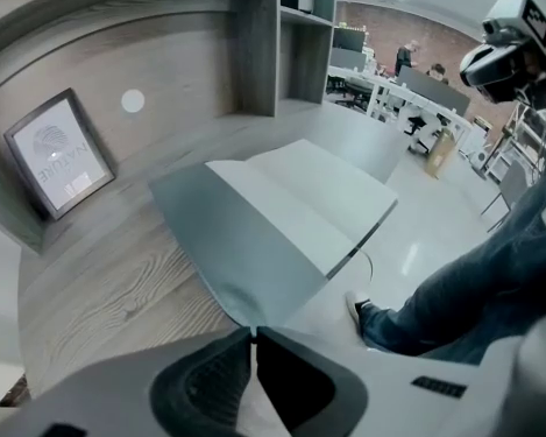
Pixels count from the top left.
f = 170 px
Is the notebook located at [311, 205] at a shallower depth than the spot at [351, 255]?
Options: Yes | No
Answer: No
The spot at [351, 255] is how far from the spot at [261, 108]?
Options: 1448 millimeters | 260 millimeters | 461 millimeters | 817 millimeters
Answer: 461 millimeters
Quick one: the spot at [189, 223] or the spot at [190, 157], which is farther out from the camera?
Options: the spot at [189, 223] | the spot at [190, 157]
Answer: the spot at [190, 157]
